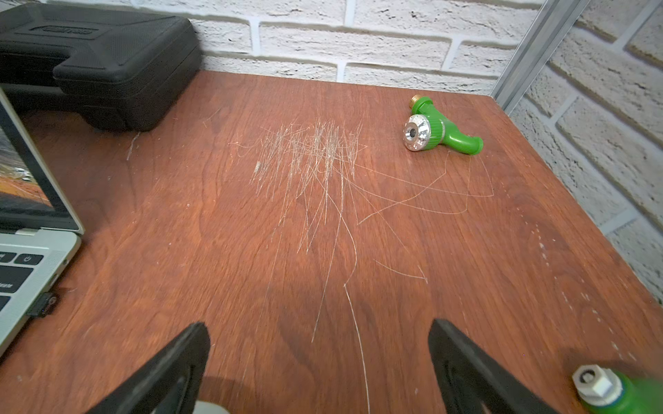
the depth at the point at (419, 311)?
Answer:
172 millimeters
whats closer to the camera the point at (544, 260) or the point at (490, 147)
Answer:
the point at (544, 260)
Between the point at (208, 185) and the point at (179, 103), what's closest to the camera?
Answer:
the point at (208, 185)
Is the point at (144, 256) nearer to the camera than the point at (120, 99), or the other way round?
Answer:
the point at (144, 256)
